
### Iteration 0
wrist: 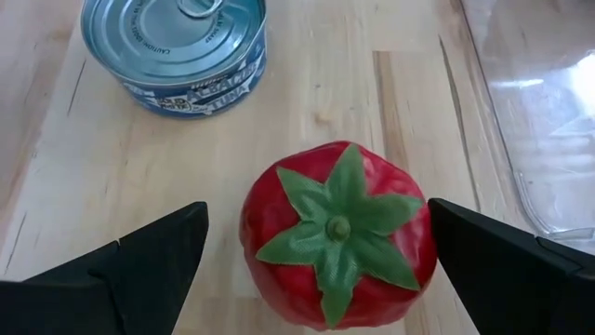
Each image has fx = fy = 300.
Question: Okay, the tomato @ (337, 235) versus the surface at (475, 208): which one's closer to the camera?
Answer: tomato @ (337, 235)

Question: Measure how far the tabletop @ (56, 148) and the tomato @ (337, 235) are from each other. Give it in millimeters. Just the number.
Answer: 150


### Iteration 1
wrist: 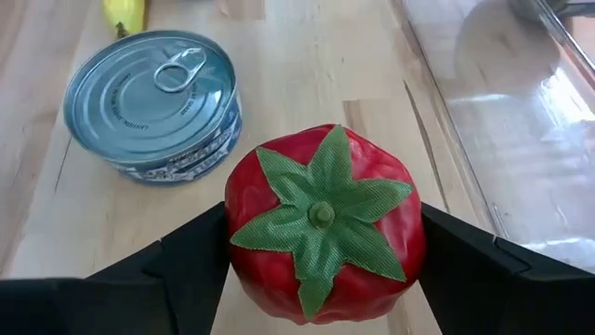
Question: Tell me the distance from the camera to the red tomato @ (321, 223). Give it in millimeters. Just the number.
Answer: 77


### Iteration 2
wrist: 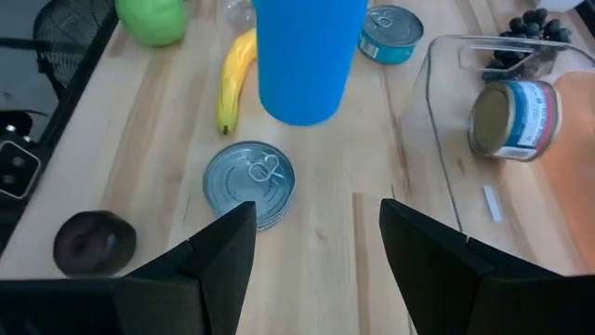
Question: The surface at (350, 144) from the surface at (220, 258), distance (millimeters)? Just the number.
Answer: 293

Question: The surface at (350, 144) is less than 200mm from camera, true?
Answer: no

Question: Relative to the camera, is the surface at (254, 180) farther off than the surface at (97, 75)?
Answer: no

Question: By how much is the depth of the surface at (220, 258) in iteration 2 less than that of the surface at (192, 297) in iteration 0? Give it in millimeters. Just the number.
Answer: 60


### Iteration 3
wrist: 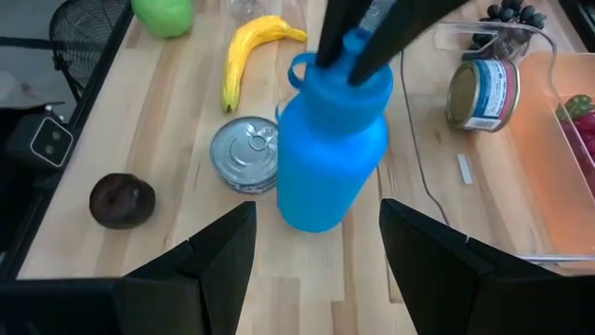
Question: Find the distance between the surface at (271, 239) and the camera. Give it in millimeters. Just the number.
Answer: 316

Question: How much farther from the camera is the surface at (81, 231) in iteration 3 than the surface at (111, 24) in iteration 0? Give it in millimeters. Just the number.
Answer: 172

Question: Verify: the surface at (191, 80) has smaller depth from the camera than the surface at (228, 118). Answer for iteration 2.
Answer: no

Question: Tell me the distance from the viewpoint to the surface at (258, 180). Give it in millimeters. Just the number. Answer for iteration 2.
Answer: 285

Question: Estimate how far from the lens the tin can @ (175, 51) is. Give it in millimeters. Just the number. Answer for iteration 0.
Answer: 139

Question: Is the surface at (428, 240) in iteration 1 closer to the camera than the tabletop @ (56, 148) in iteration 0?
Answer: yes

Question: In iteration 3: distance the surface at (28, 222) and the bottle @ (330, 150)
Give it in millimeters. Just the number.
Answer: 337

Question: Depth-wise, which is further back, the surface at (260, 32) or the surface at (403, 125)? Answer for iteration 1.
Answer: surface at (260, 32)

